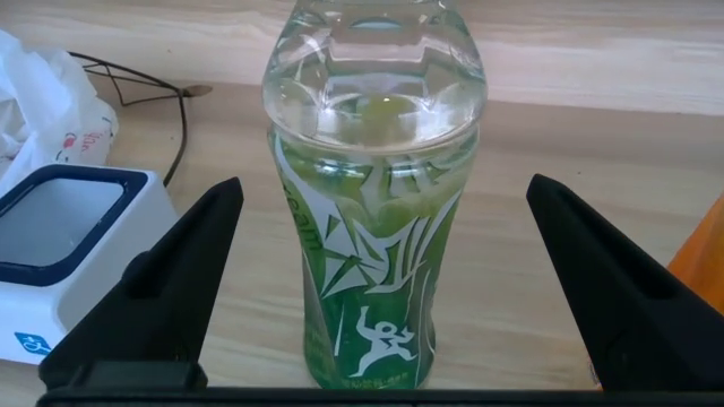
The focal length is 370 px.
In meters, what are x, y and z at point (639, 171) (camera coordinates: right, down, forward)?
(0.293, -0.033, 0.385)

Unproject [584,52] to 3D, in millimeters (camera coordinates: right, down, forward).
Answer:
(257, -173, 421)

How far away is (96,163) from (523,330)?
1.375 feet

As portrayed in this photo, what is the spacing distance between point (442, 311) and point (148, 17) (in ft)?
1.799

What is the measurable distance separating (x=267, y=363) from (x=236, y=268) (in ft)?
0.290

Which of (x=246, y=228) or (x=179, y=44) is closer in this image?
(x=246, y=228)

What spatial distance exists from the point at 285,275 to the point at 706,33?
1.626 feet

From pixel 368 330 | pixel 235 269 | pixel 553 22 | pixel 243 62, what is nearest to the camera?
pixel 368 330

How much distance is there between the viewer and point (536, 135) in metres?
0.436

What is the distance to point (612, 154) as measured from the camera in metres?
0.404

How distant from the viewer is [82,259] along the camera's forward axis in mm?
198

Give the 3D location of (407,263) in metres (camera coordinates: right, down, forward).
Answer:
(0.015, 0.020, 0.121)

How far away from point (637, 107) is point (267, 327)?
0.492m

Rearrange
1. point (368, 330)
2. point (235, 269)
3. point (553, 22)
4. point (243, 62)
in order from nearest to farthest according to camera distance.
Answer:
1. point (368, 330)
2. point (235, 269)
3. point (553, 22)
4. point (243, 62)

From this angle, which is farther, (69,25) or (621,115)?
(69,25)

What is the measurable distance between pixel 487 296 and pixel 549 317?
0.042 m

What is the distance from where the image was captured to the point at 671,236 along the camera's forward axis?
1.027ft

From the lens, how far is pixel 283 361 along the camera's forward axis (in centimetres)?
23.1

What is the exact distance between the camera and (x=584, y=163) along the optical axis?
0.396 meters

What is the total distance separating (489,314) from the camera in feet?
0.836

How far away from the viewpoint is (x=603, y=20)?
1.305 feet

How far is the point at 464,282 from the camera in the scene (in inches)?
10.93

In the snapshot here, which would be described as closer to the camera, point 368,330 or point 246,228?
point 368,330
